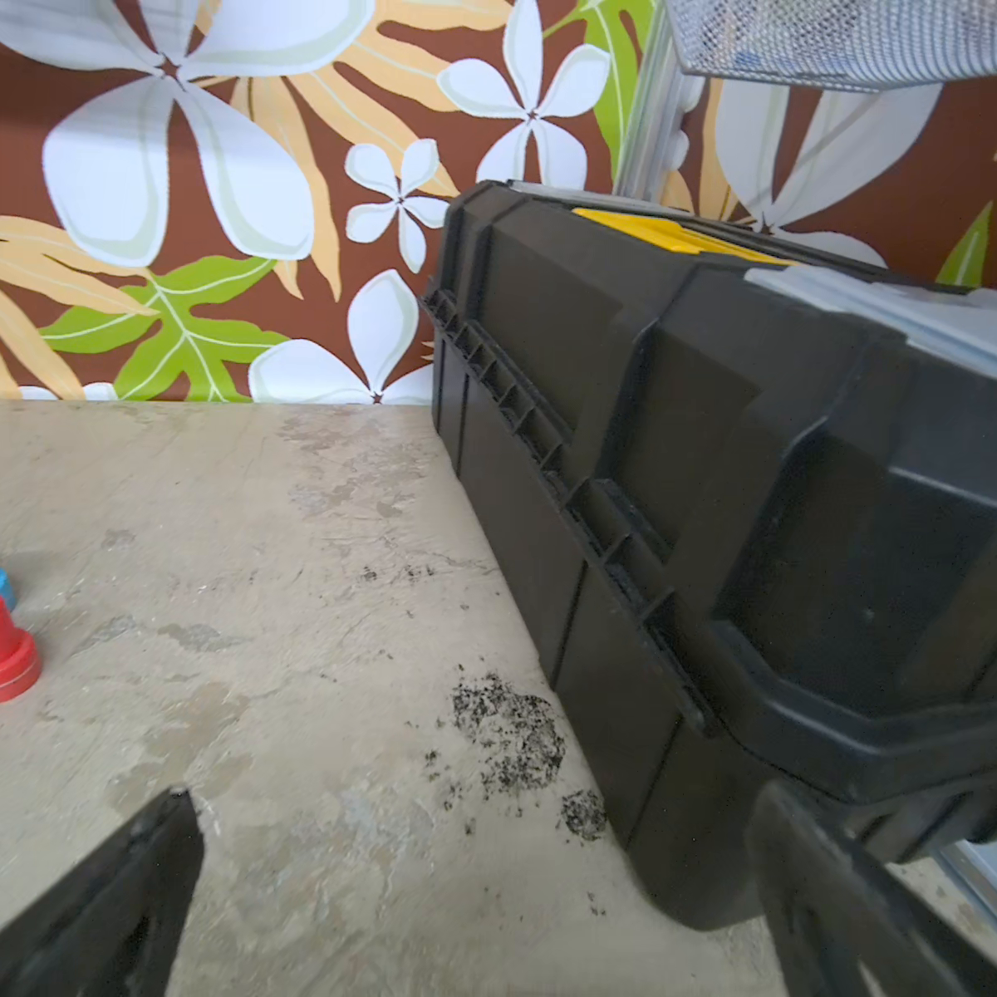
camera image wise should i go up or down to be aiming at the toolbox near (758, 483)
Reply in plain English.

To point right at the toolbox near (758, 483), the image-frame shift for the gripper is up.

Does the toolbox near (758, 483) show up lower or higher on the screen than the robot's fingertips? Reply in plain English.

In the picture, the toolbox near (758, 483) appears higher than the robot's fingertips.

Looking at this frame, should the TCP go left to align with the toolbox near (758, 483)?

nope

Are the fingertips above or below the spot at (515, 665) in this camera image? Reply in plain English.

The fingertips appear below the spot at (515, 665) in the camera image.

